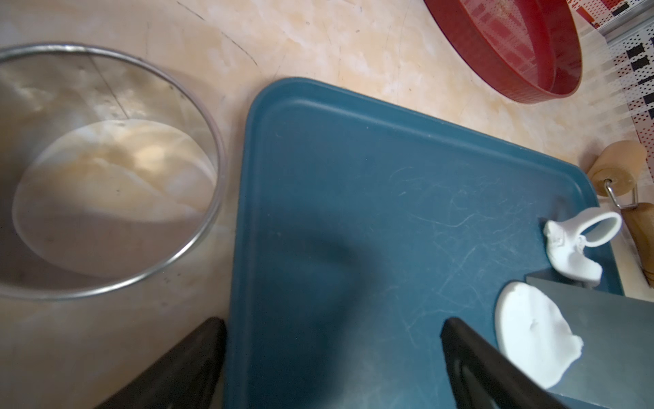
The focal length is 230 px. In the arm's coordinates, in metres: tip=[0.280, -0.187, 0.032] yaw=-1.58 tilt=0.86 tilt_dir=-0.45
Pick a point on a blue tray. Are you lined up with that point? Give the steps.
Blue tray: pixel (393, 209)
Spot straight below the gripper: (315, 324)
Error right in the picture: about 0.050 m
Error up in the picture: about 0.057 m
Picture right, in the arm's axes = (cos(yaw), sin(yaw)) = (cos(-1.58), sin(-1.58)) = (-0.009, -1.000)
Picture up, in the arm's axes = (-sin(yaw), cos(yaw)) = (1.000, -0.009)
Move = error right * picture right + error up * picture up = 0.050 * (-0.009, -1.000) + 0.057 * (1.000, -0.009) = (0.057, -0.051) m
Target = tip + move = (0.280, -0.187) + (0.057, -0.051) = (0.337, -0.238) m
Distance to move = sqrt(0.057^2 + (-0.051)^2) = 0.076 m
Lined up (within 0.02 m)? 0.076 >= 0.02, so no
